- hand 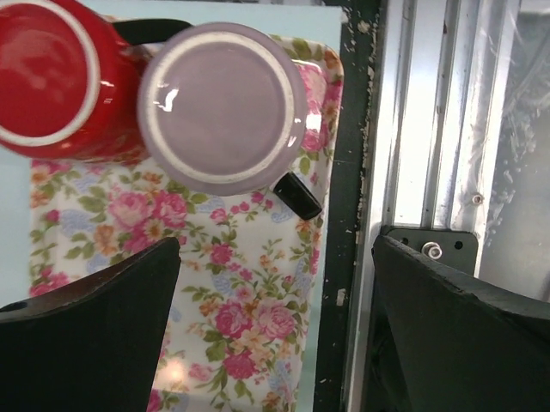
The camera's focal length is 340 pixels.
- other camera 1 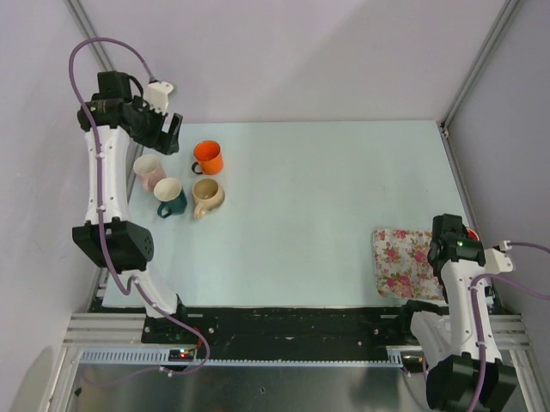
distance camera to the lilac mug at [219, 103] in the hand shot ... 0.159 m
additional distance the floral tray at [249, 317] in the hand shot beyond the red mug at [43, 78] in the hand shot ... 0.105 m
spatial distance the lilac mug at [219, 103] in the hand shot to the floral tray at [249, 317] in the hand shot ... 0.172 m
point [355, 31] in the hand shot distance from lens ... 0.250 m
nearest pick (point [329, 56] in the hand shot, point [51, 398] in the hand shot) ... point [51, 398] in the hand shot
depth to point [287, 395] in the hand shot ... 0.266 m
